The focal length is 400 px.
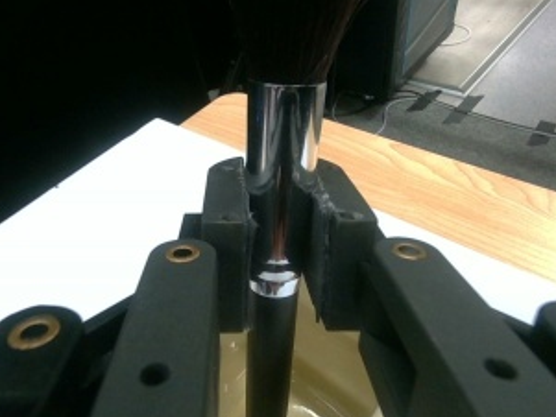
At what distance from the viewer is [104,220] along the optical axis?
1.026 feet

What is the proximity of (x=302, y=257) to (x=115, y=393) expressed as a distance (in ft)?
0.194

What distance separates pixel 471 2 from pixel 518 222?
225.9 cm

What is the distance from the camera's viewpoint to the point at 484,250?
286mm

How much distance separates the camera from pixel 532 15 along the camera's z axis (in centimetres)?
195.1

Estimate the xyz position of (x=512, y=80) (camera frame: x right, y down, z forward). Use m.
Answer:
(0.892, -0.492, 1.605)

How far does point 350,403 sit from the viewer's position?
0.685 ft

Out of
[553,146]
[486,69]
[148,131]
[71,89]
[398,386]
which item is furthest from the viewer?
[486,69]

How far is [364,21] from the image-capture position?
141.1cm

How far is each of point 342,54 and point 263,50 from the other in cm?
156.5

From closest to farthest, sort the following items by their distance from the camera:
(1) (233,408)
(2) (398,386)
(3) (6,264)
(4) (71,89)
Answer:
(2) (398,386), (1) (233,408), (3) (6,264), (4) (71,89)

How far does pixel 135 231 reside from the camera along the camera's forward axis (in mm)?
302

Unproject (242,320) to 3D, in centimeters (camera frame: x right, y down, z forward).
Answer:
(-0.8, 2.3, 8.4)

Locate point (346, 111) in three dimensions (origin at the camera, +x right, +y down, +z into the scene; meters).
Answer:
(0.260, -0.376, 1.576)

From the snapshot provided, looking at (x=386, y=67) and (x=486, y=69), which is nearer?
(x=386, y=67)

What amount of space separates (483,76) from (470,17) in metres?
0.566

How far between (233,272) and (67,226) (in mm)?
281

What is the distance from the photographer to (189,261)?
2.84 inches

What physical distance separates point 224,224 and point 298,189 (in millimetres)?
22

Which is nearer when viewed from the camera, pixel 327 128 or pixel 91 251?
pixel 91 251

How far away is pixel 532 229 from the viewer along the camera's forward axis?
0.294 metres

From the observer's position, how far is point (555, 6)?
78.46 inches

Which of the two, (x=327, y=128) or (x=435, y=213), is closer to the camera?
(x=435, y=213)
